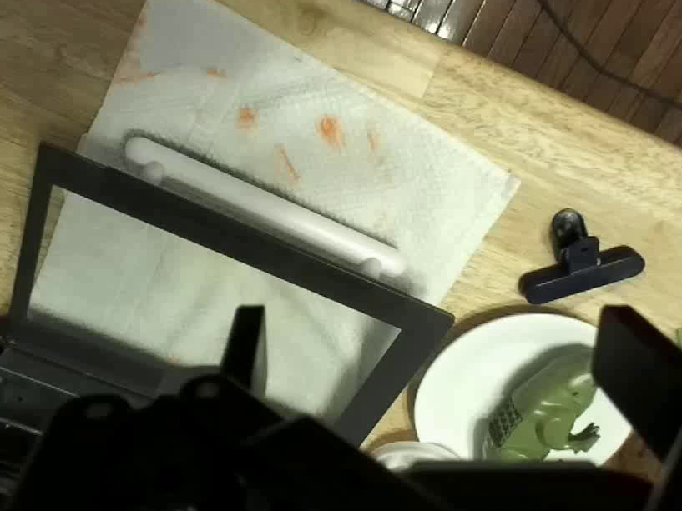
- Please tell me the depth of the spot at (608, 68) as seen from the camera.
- Around 134.6 cm.
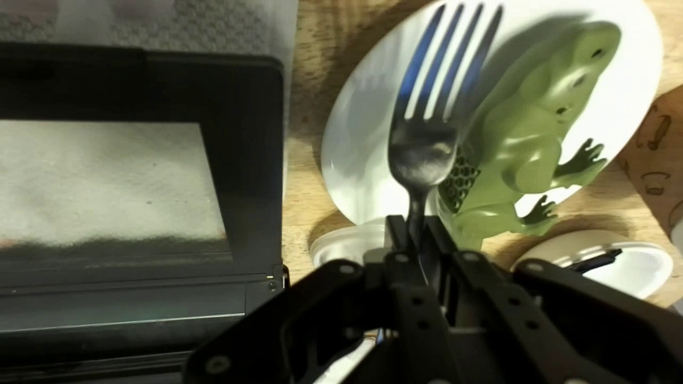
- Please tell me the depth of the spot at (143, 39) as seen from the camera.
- Around 15.5 cm.
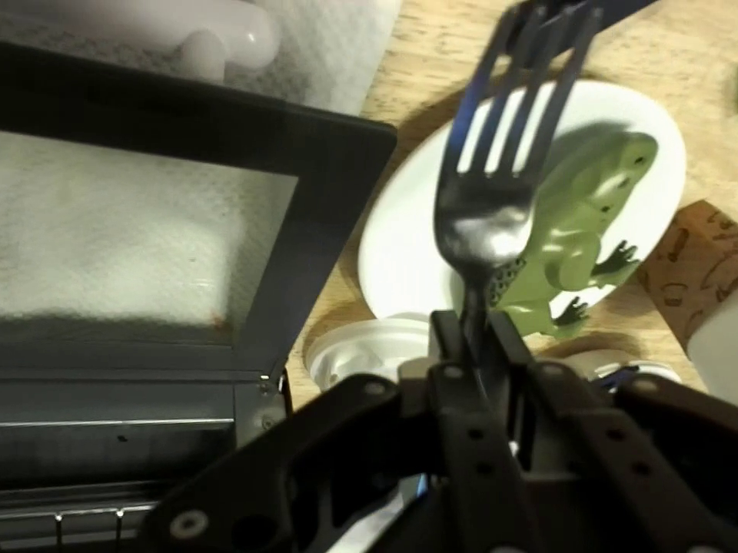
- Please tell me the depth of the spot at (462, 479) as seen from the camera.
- Around 8.5 cm.
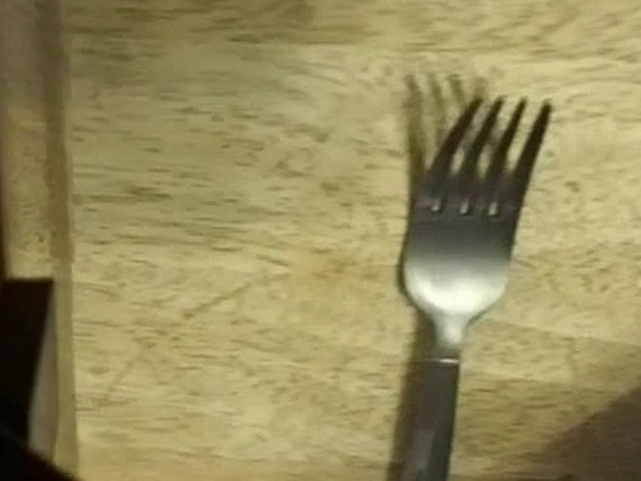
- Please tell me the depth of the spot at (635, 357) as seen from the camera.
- Around 31.8 cm.
